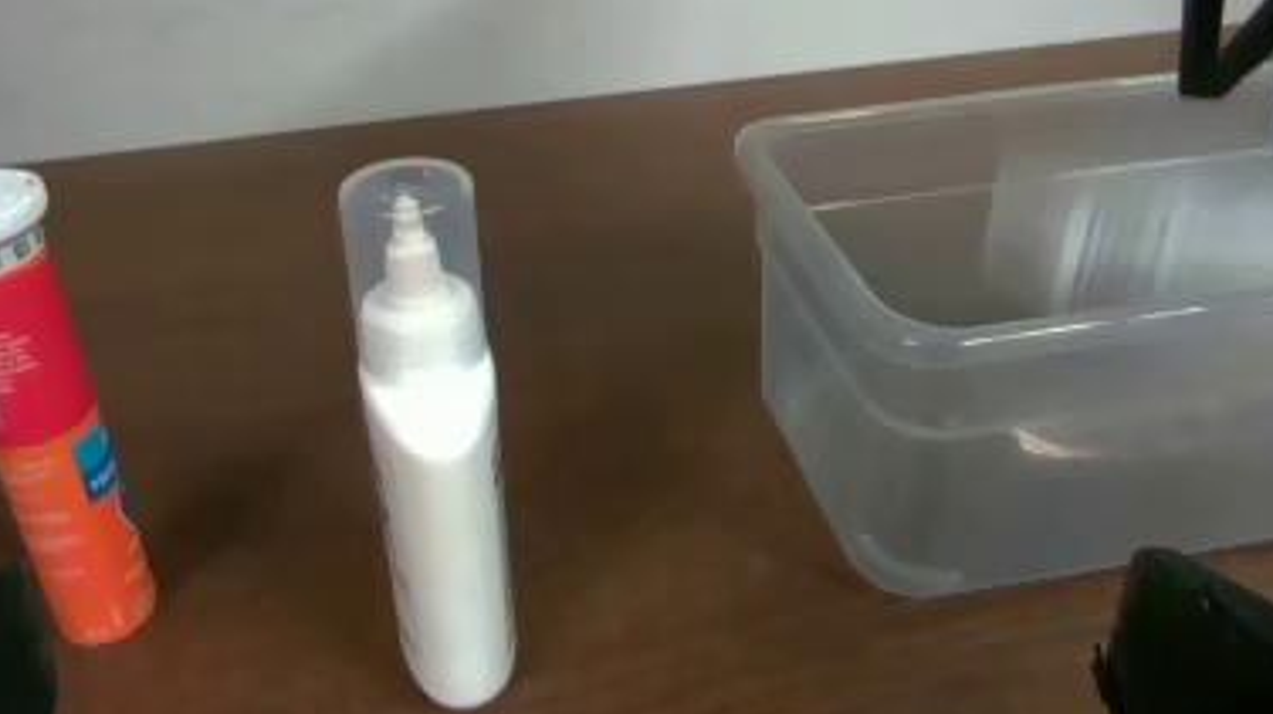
Prompt: Before I do anything, I need to know how wide the white bottle is. (in metres) Just the number.
Response: 0.028

Prompt: What distance is the white bottle from the camera at, in metres? Just the number.
Response: 0.239

